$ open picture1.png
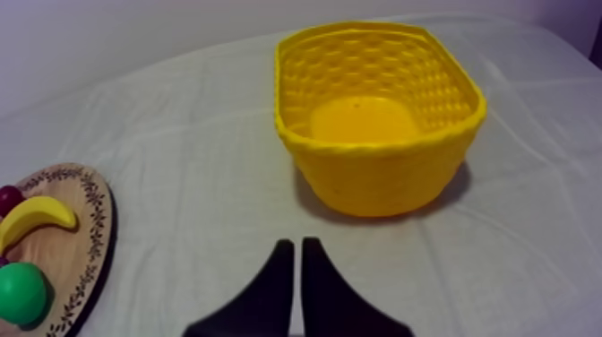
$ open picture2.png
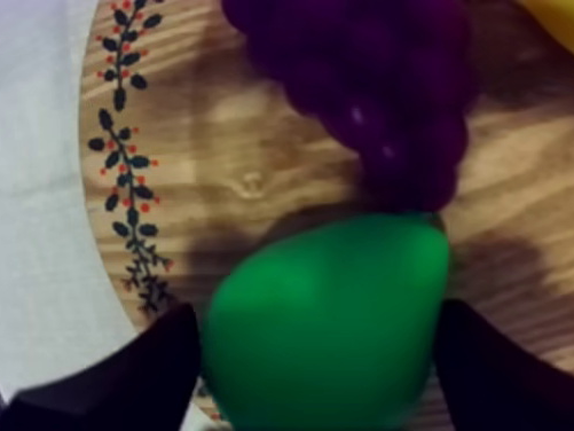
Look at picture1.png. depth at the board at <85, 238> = 310 mm
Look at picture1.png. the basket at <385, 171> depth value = 248 mm
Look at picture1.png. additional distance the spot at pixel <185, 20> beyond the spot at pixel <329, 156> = 305 mm
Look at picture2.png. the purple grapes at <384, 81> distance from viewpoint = 101 mm
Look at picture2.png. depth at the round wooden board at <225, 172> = 149 mm
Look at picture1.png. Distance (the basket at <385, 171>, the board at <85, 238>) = 310 mm
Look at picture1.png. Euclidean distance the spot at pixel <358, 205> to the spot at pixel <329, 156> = 69 mm
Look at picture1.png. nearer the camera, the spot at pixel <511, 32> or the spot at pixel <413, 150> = the spot at pixel <413, 150>
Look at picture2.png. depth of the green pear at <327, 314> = 105 mm
